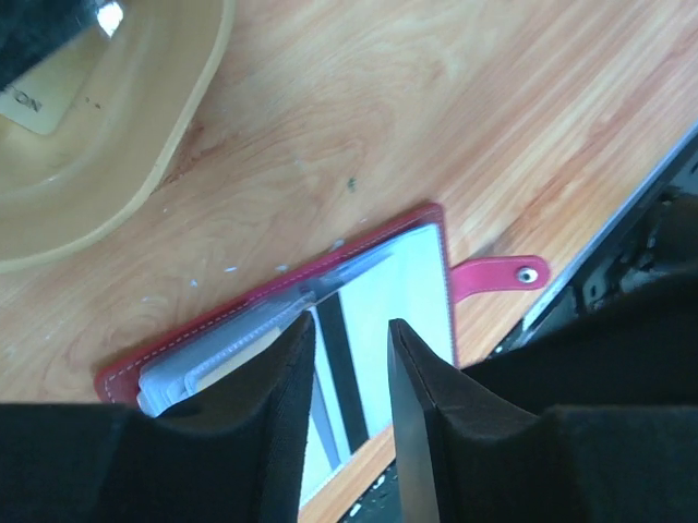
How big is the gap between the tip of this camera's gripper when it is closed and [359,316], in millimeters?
53

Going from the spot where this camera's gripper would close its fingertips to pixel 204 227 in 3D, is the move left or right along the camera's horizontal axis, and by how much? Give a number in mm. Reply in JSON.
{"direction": "left", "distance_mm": 51}

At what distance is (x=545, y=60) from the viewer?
0.240 m

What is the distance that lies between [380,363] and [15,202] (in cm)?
15.4

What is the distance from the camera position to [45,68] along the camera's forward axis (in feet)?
0.401

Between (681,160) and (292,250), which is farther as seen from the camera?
(681,160)

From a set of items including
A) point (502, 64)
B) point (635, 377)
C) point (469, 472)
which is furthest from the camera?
point (502, 64)

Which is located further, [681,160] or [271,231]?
[681,160]

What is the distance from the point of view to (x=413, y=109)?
201 millimetres

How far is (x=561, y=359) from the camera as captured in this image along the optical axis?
0.120 m

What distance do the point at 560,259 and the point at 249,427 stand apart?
0.948 feet

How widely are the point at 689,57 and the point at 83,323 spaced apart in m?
0.407

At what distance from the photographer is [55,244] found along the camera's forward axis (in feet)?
0.334

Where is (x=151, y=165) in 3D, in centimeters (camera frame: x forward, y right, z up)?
(10.8, -4.5, 2.2)

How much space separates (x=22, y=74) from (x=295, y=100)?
8.3 centimetres

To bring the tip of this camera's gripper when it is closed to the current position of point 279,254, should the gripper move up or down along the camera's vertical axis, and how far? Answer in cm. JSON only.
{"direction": "up", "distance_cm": 2.3}

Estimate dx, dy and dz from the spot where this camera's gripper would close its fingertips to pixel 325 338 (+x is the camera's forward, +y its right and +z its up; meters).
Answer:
(0.042, -0.010, -0.011)

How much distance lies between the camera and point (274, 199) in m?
0.175

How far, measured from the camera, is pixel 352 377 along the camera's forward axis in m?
0.209

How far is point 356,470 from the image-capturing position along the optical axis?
0.251 meters

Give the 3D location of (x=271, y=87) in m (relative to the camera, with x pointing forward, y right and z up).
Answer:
(0.162, -0.027, 0.059)

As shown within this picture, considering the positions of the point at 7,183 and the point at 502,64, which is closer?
the point at 7,183

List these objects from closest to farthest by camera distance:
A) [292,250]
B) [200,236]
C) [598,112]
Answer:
[200,236] < [292,250] < [598,112]

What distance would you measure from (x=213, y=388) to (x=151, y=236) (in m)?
0.081

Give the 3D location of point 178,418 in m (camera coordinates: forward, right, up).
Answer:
(0.070, -0.025, -0.023)

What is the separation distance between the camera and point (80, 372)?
0.153m

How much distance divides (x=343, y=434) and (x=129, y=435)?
19.0 cm
